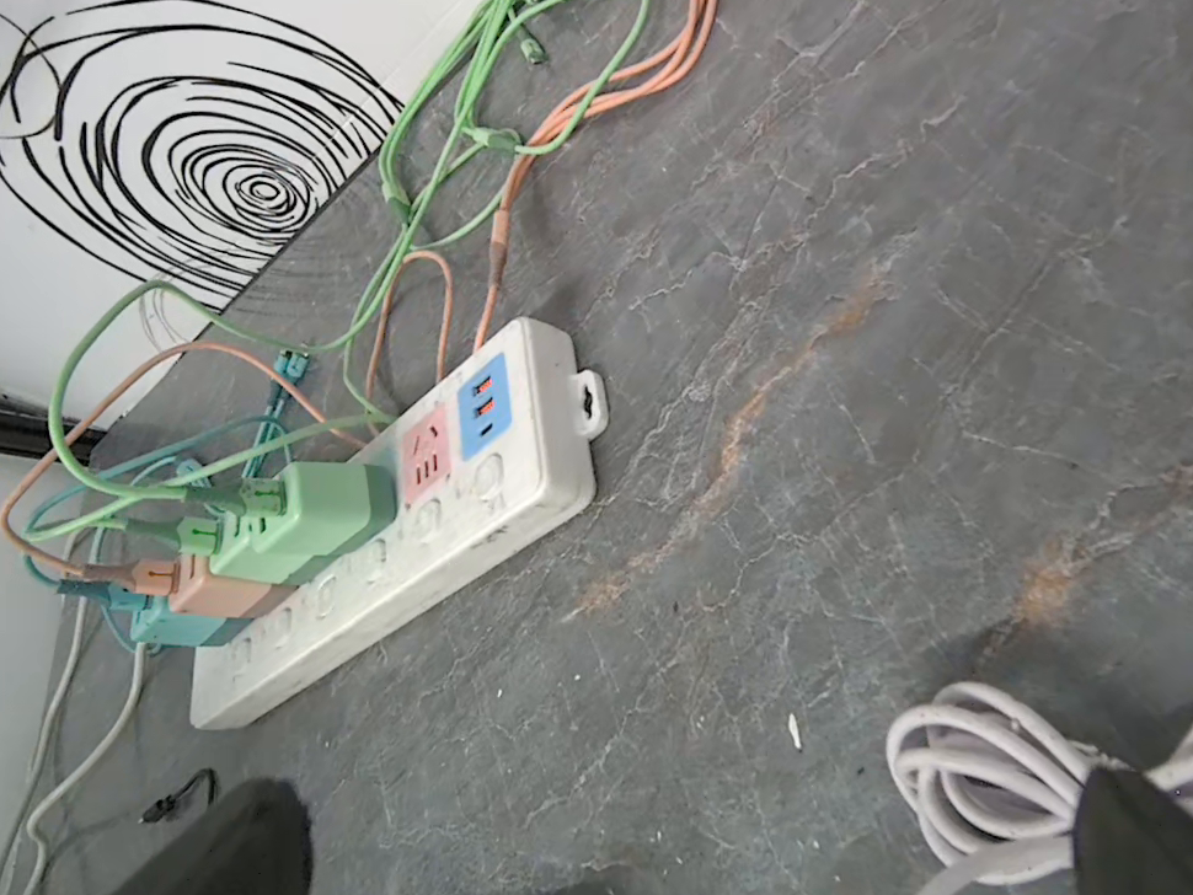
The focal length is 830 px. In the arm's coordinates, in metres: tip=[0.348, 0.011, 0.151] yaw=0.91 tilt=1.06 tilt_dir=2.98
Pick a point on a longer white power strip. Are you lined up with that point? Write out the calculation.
Longer white power strip: pixel (487, 453)
Spot straight below the gripper: (1056, 776)
Offset right in the image ≈ -0.206 m
Offset up in the image ≈ 0.104 m
Image right, in the arm's axes = (cos(yaw), sin(yaw)) = (cos(0.91), sin(0.91)) = (0.614, 0.790)
Image up, in the arm's axes = (-sin(yaw), cos(yaw)) = (-0.790, 0.614)
Move = offset right × image right + offset up × image up = -0.206 × (0.614, 0.790) + 0.104 × (-0.790, 0.614) = (-0.209, -0.099) m
New position = tip + move = (0.348, 0.011) + (-0.209, -0.099) = (0.139, -0.088) m
Length of the move = √((-0.209)² + (-0.099)²) = 0.231 m
Lined up (within 0.02 m)? 0.231 ≥ 0.02, so no
